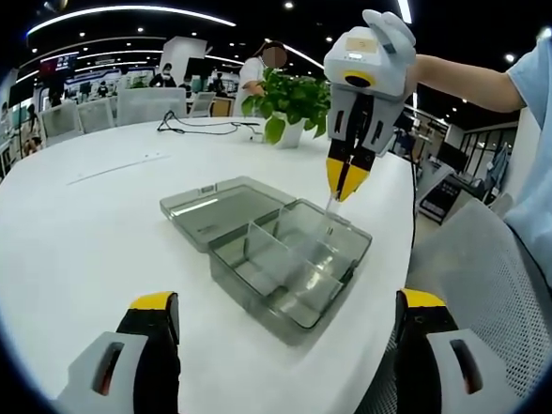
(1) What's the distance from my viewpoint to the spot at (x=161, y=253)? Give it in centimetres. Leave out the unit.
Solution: 20.1
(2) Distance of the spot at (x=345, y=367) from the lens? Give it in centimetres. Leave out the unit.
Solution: 12.5
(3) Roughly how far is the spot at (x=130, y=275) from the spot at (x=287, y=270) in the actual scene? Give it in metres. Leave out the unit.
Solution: 0.171
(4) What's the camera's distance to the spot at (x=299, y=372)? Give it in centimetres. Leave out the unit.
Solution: 12.1
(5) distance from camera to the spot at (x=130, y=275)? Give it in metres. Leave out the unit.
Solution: 0.161
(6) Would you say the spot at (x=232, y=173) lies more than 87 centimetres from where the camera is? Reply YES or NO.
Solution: NO
